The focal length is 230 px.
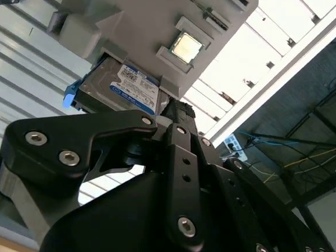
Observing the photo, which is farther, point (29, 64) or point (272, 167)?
point (272, 167)

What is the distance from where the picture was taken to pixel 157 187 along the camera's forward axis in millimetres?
86

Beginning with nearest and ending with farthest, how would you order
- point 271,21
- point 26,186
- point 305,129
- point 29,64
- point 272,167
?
1. point 26,186
2. point 271,21
3. point 29,64
4. point 305,129
5. point 272,167

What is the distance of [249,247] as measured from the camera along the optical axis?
6.8 cm

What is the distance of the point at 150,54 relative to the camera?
0.338m

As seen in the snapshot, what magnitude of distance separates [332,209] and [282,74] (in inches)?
50.39

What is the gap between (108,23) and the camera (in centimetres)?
27.6

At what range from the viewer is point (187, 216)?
70mm

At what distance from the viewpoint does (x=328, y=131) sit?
1.367m

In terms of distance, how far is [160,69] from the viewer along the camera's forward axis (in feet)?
1.147

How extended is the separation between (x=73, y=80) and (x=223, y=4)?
25.3 cm

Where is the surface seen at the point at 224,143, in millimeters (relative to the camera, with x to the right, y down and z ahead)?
(353, 113, 1449)

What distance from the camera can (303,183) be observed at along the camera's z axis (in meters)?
1.583

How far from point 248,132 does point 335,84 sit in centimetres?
52.0

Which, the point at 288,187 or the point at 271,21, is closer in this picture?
the point at 271,21

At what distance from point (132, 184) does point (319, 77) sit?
143.2cm

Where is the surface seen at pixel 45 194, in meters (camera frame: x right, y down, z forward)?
(-0.038, 0.021, 0.071)
